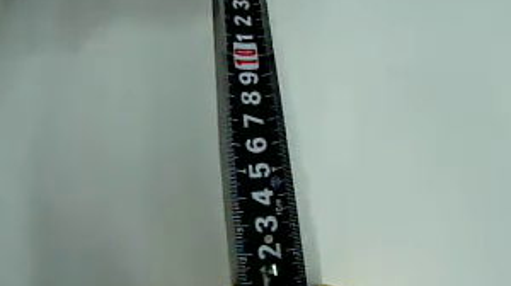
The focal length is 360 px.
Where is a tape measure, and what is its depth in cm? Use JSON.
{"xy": [263, 217], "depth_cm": 11.7}
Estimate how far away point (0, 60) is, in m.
0.167
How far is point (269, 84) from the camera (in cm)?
13.8
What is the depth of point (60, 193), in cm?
14.0
